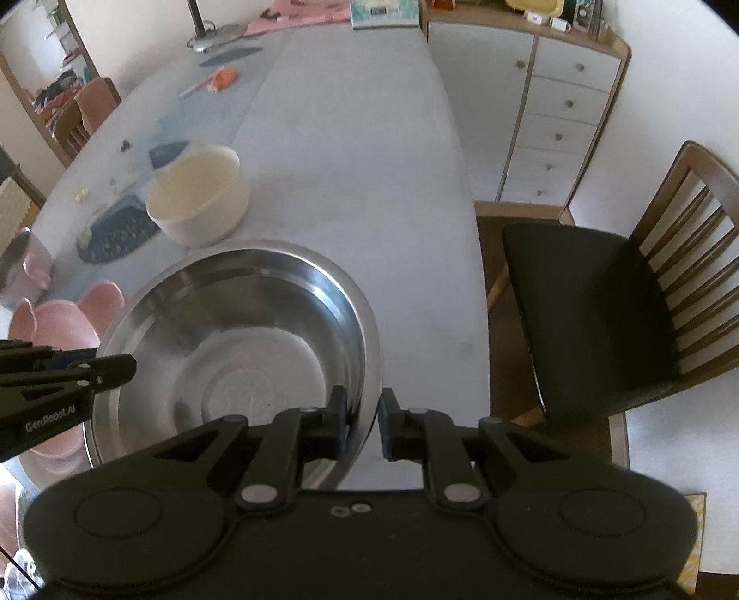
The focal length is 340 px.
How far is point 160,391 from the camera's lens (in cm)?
18.9

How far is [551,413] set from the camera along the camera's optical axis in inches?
20.42

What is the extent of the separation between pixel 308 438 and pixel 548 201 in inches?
54.53

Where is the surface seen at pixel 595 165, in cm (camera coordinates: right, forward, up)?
(80.7, 91.4, 51.8)

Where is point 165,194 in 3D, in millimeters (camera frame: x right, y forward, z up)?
(-226, 327, 136)

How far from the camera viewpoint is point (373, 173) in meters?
0.366

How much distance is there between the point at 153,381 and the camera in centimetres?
18.7

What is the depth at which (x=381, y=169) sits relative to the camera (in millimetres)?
368

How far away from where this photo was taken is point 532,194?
113.7 centimetres

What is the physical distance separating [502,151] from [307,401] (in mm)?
1104

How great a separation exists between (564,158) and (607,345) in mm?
751

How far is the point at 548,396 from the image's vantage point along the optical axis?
532 mm

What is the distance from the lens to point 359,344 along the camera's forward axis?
0.517 ft

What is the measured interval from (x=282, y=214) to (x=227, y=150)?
0.100 m

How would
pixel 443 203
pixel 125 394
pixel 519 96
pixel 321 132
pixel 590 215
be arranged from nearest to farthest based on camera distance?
pixel 125 394 < pixel 443 203 < pixel 321 132 < pixel 519 96 < pixel 590 215

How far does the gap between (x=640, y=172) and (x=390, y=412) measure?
1.065 meters

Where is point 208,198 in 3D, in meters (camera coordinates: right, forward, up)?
(-0.186, 0.366, 0.138)

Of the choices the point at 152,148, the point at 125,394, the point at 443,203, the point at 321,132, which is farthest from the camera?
the point at 152,148

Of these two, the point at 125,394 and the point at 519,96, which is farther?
the point at 519,96

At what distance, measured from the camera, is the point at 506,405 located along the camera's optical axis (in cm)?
96.2

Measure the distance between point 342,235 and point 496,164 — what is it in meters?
0.954

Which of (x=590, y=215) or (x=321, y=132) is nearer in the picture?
(x=321, y=132)

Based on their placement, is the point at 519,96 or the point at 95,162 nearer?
the point at 95,162
